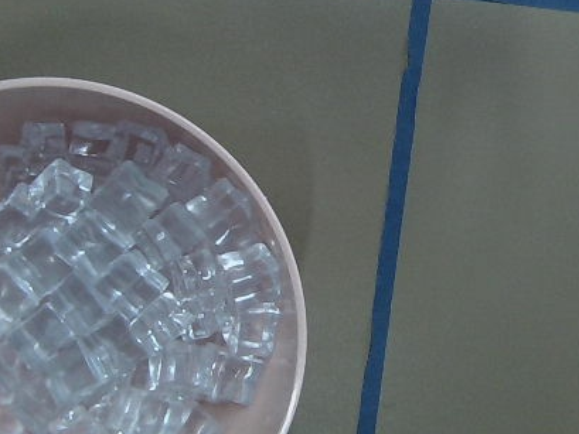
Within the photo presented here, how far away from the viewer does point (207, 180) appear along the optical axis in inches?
11.71

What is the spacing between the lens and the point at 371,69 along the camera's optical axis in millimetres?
342

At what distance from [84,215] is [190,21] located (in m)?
0.118

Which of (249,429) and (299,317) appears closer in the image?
(299,317)

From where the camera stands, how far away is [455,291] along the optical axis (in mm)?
354

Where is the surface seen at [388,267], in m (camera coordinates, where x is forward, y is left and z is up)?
(0.354, -0.054, -0.027)

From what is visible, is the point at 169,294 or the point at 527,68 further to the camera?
the point at 527,68

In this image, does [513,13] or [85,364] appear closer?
[85,364]

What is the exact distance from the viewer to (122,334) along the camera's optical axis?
0.997 ft

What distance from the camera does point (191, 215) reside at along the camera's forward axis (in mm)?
297

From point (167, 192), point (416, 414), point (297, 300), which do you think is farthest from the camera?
point (416, 414)

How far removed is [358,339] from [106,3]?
22.4cm

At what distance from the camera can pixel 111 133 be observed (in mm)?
299

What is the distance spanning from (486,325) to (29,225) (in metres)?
0.238

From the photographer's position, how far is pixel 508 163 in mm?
346

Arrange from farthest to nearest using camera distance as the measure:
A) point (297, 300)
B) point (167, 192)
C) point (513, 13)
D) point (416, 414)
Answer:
point (416, 414), point (513, 13), point (167, 192), point (297, 300)

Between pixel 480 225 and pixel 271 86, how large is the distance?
0.135 metres

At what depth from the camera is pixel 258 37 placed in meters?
0.342

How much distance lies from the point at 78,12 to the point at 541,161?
25.8cm

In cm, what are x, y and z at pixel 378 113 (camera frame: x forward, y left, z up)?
(34.5, -4.7, 5.5)

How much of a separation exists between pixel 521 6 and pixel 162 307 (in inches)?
9.38

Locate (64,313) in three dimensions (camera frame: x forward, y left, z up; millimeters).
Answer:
(303, 102, -44)

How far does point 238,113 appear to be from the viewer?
1.136 ft
